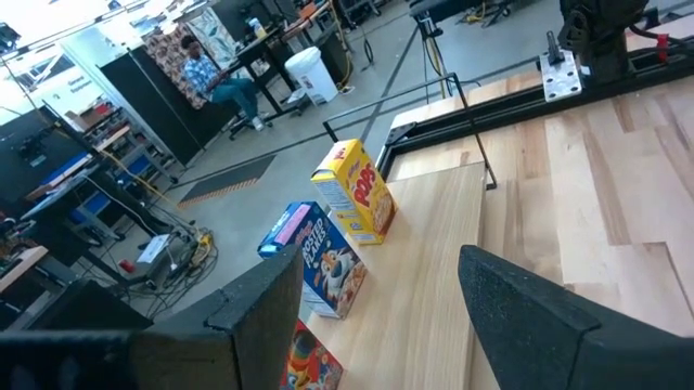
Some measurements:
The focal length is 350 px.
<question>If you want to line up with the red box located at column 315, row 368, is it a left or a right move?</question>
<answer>Hmm, left.</answer>
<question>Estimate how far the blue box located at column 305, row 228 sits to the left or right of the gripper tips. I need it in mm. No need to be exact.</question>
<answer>Probably 58 millimeters to the left.</answer>
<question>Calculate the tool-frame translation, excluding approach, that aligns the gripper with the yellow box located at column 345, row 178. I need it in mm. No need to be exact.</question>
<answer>To center the yellow box located at column 345, row 178 on the tool axis, the gripper moves 17 millimeters to the left and 64 millimeters down.</answer>
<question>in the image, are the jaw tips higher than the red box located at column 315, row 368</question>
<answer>Yes.</answer>
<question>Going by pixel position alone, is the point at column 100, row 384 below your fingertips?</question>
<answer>Yes.</answer>
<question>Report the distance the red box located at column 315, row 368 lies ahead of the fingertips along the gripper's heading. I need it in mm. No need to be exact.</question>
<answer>Roughly 145 millimeters ahead of the tips.</answer>
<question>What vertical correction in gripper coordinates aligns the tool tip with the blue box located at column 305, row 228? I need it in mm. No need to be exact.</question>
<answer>For the arm to point straight at the blue box located at column 305, row 228, its up/down shift in the gripper's frame is 98 millimeters down.</answer>
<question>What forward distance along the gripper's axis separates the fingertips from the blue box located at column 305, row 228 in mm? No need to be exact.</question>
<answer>236 millimeters forward.</answer>
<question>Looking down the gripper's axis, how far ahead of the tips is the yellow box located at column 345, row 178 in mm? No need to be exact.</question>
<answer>301 millimeters from the fingertips.</answer>
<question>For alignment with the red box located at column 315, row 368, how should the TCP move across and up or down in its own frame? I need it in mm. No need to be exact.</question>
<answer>The alignment correction needed for the red box located at column 315, row 368 in the gripper's own frame is 42 millimeters to the left and 194 millimeters down.</answer>
